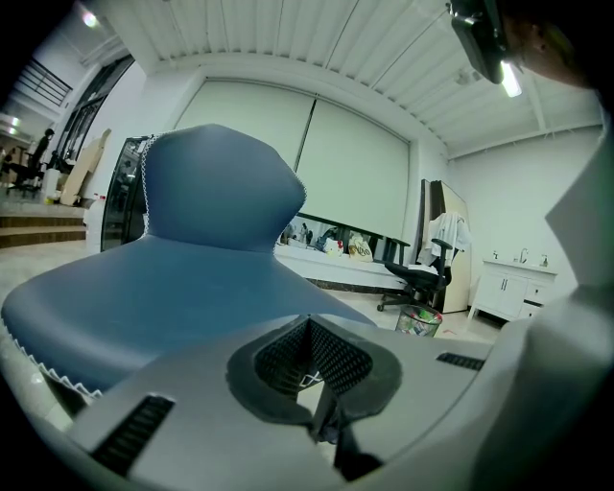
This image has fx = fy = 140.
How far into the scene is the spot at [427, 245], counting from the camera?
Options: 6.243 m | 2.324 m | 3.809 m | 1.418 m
1.418 m
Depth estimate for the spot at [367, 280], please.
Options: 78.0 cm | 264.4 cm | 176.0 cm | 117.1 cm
176.0 cm
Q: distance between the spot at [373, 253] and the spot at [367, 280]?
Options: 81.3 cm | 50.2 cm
50.2 cm
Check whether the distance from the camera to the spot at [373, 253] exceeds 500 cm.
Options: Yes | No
No
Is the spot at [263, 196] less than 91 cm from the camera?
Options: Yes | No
Yes
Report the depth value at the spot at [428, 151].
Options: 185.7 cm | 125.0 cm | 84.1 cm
185.7 cm
